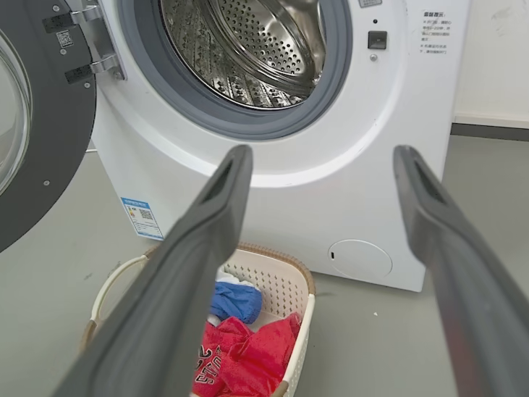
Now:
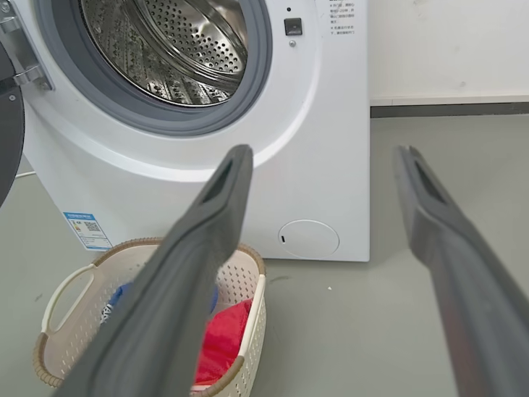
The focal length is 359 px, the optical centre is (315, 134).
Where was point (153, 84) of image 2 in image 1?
[216, 79]
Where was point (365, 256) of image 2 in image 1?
[418, 286]
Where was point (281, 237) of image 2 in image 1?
[331, 254]
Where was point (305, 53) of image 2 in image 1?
[386, 69]
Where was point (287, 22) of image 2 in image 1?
[371, 34]
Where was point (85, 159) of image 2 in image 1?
[147, 149]
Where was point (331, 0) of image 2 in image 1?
[425, 16]
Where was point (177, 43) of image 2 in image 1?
[243, 39]
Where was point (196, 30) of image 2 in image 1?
[263, 28]
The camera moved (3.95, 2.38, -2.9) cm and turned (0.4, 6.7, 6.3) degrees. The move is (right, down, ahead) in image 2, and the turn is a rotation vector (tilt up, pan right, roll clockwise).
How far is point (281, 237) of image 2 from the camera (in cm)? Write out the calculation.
In image 1: (331, 254)
Lens distortion: small
With the camera's turn undone = (331, 254) rotated by (-0.4, -6.7, -6.3) degrees = (302, 257)
Disparity in x = 302 - 281 = 21 px
Pixels from centre = 302 - 315 = -13 px
Depth = (focal length * move right - pixels from centre * move ahead) / disparity = (359 * 3.95 - (-13) * (-2.9)) / 21 = (1418.05 - 37.7) / 21 = 1380.35 / 21 = 65.7 cm
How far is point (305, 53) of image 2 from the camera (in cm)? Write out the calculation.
In image 1: (386, 69)
Lens distortion: small
With the camera's turn undone = (386, 69) rotated by (-0.4, -6.7, -6.3) degrees = (336, 68)
Disparity in x = 336 - 305 = 31 px
Pixels from centre = 336 - 315 = 21 px
Depth = (focal length * move right - pixels from centre * move ahead) / disparity = (359 * 3.95 - 21 * (-2.9)) / 31 = (1418.05 - (-60.9)) / 31 = 1478.95 / 31 = 47.7 cm
